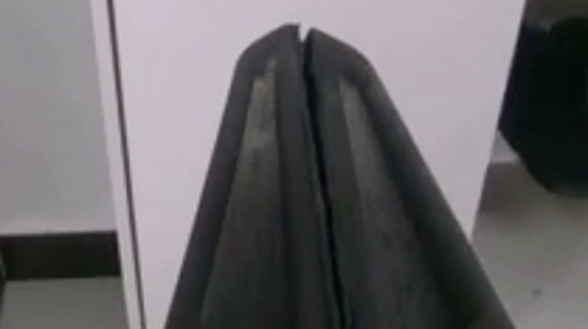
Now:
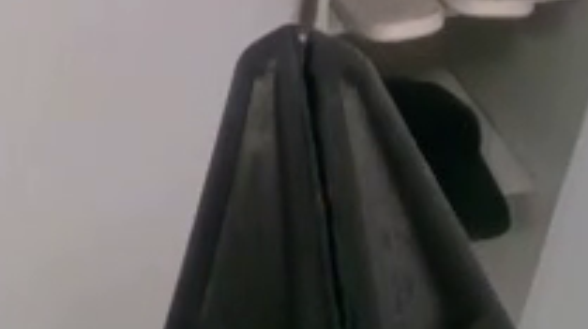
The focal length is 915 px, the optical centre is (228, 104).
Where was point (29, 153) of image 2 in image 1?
[213, 4]
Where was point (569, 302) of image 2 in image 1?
out of view
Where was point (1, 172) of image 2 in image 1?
[181, 22]
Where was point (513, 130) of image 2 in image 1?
out of view
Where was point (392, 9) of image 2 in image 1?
out of view
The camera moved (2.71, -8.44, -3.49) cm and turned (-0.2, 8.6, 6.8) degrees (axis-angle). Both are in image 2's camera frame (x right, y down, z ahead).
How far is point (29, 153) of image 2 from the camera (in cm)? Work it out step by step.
In image 1: (213, 4)
Lens distortion: small
With the camera's turn undone = (213, 4) rotated by (0.2, -8.6, -6.8) degrees = (62, 10)
Shift in y = 10 − 153 = -143 px
Pixels from centre = 10 − 104 = -94 px
Depth = (focal length × move down − pixels from centre × move ahead) ÷ shift = (915 × (-8.44) − (-94) × (-3.49)) ÷ (-143) = (-7722.6 − 328.06) ÷ (-143) = -8050.66 ÷ (-143) = 56.3 cm
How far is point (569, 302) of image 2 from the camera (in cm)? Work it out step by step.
In image 1: out of view, so can't triangulate
Depth by eye ≈ 79.5 cm
